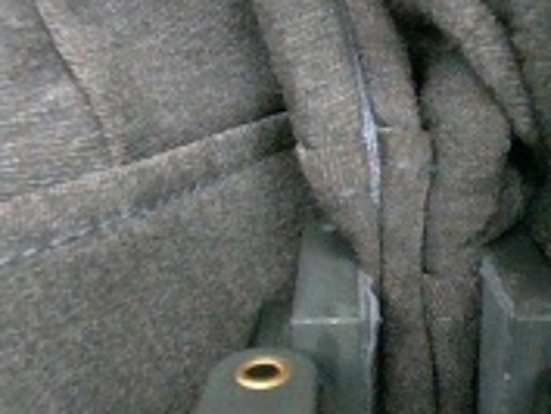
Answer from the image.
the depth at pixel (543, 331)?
7.6cm.

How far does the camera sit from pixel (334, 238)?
10.3cm.

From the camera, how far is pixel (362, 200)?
9.1cm.

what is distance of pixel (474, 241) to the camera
9.2cm.

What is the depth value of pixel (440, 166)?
9.1cm.

